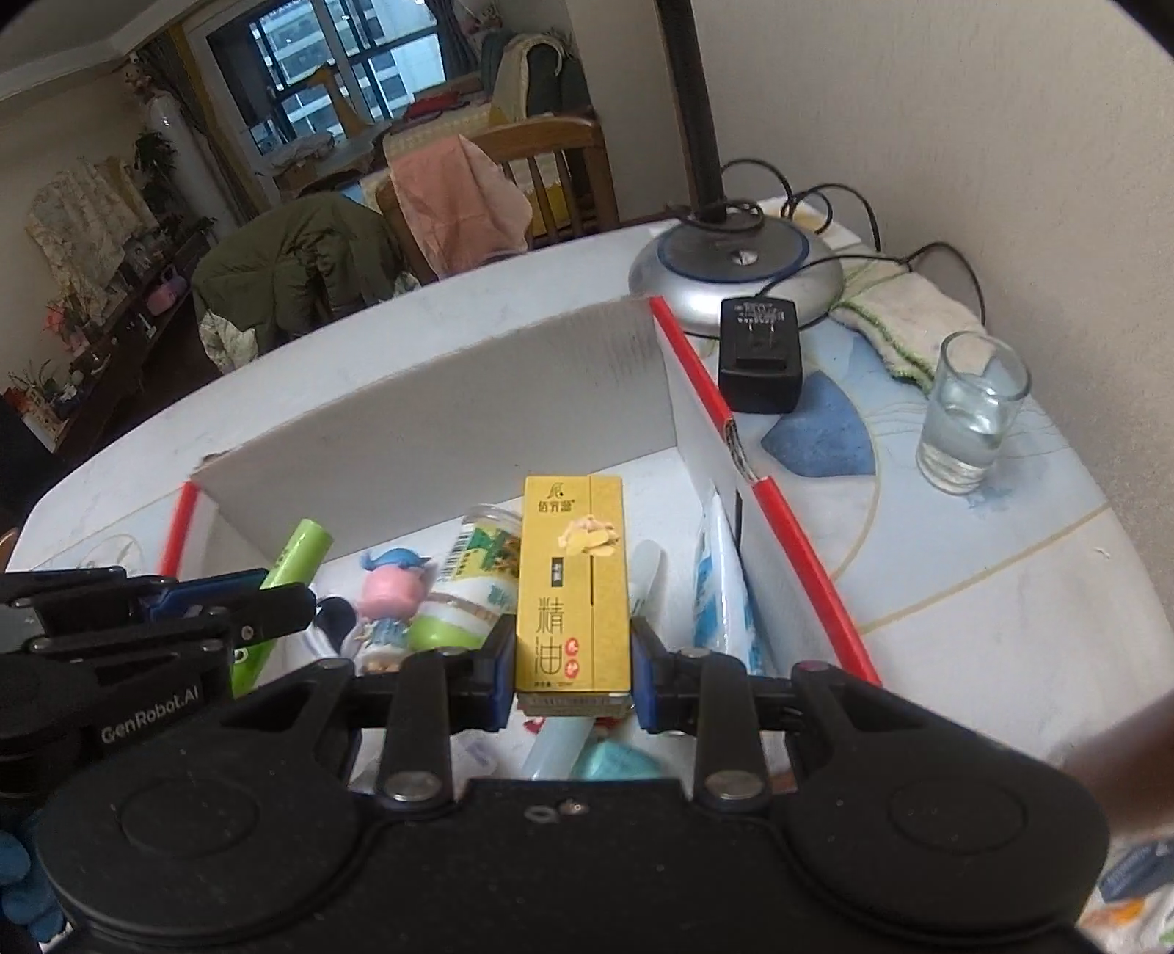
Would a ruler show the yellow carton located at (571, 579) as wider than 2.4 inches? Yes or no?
No.
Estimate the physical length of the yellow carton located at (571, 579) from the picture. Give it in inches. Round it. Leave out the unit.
3
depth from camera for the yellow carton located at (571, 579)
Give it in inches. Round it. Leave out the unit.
6
